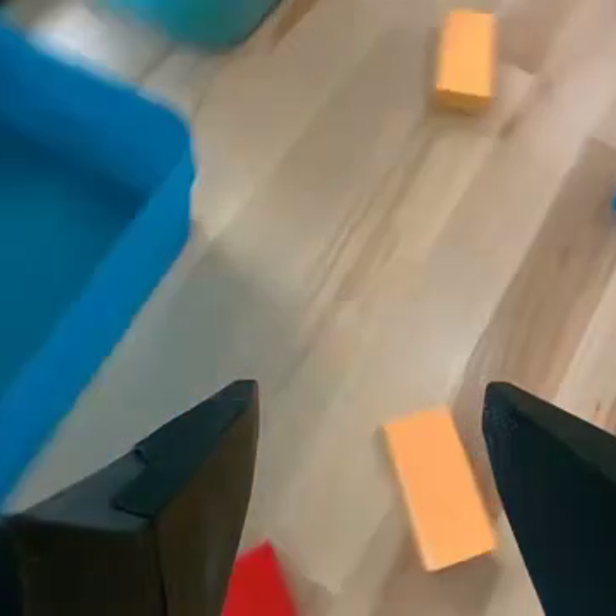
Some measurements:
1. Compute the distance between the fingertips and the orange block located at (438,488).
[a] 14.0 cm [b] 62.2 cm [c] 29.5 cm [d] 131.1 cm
a
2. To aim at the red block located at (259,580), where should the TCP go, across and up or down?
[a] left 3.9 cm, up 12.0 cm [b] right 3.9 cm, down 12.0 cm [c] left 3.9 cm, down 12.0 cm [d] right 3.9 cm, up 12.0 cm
c
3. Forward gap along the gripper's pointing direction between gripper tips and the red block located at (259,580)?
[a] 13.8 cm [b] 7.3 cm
b
